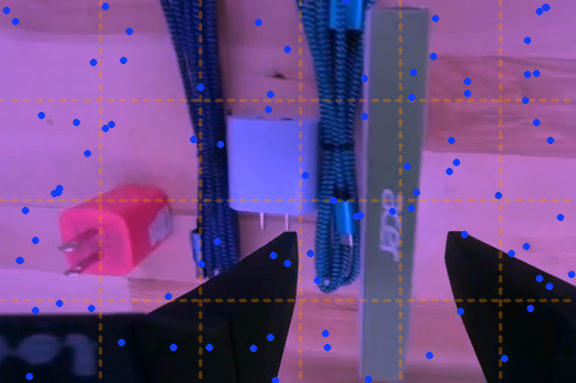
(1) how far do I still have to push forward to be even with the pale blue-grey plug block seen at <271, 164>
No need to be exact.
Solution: 6cm from the fingertips.
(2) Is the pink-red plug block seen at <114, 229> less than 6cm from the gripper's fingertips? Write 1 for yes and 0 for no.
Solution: 0
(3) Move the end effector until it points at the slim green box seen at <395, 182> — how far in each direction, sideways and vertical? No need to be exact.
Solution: I'd say 0cm to the right and 2cm up.
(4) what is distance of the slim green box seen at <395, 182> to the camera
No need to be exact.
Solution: Around 10cm.
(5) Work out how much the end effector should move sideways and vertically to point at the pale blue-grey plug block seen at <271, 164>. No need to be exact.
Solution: Move 4cm to the left and 1cm up to align with the pale blue-grey plug block seen at <271, 164>.
